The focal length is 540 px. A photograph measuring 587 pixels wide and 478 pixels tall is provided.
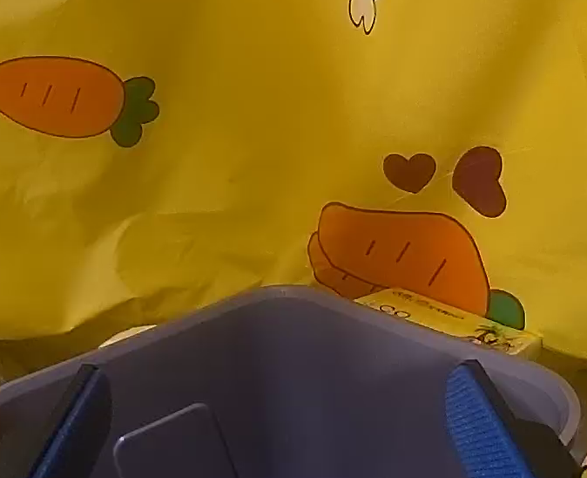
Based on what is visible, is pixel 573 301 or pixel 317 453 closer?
pixel 573 301

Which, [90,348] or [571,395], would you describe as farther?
[90,348]

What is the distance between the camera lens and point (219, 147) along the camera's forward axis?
0.518 metres

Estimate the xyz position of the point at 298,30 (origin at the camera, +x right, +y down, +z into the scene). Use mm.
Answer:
(5, -168, 410)

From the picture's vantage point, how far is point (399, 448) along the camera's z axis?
1.008 ft

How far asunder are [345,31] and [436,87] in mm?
87

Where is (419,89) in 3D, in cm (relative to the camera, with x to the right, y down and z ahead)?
(7.9, -9.4, 32.3)

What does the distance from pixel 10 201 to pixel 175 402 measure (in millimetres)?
269

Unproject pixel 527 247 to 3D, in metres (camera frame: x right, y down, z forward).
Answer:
(0.157, 0.006, 0.337)

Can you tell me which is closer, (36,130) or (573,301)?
(573,301)

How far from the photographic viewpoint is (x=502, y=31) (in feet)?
0.901

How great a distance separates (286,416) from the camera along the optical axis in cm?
37.7

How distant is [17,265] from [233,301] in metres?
0.250

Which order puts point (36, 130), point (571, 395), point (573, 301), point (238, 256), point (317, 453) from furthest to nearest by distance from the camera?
point (238, 256) → point (36, 130) → point (317, 453) → point (573, 301) → point (571, 395)

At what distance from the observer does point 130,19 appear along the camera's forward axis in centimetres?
44.7

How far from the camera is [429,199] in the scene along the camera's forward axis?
37.1 centimetres

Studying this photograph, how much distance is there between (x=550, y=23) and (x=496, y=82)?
52mm

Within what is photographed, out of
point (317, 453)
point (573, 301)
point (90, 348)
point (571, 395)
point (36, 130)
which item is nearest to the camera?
point (571, 395)

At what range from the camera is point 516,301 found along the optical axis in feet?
1.184

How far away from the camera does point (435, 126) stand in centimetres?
33.0

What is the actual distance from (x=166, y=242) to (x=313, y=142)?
0.196 meters

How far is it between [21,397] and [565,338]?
34.7cm

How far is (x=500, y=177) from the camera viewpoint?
0.332m
